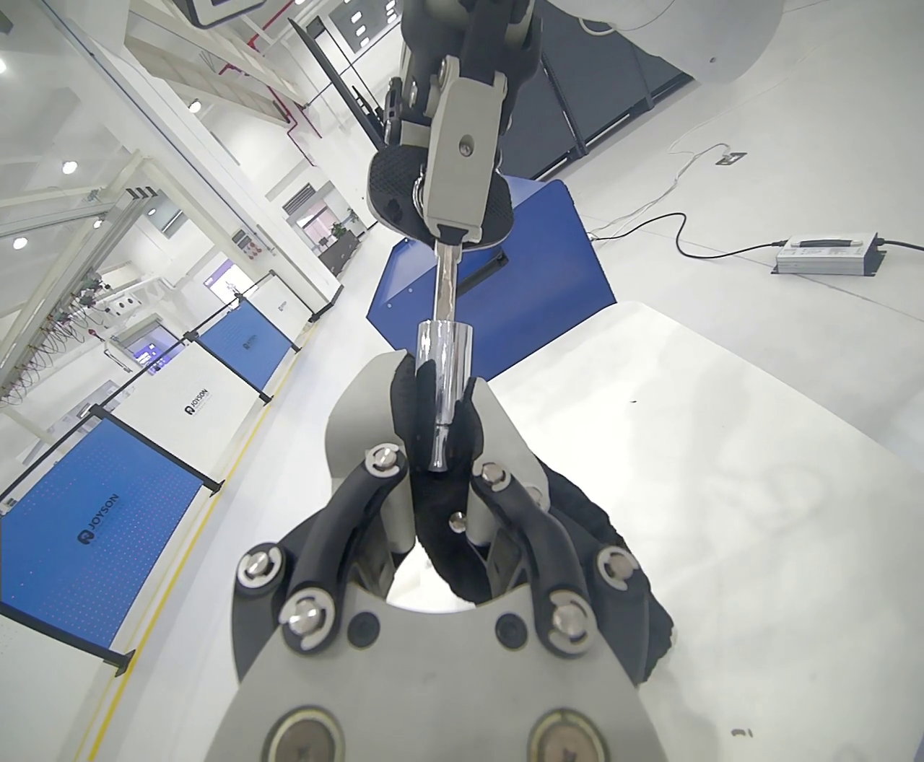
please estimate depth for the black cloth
In camera coordinates, the black cloth has a depth of 4.3 inches.
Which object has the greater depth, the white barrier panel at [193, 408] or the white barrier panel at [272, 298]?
As for the white barrier panel at [193, 408] and the white barrier panel at [272, 298], the farther away is the white barrier panel at [272, 298].
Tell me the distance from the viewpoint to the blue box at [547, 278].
In camera coordinates, the blue box at [547, 278] has a depth of 24.3 inches.
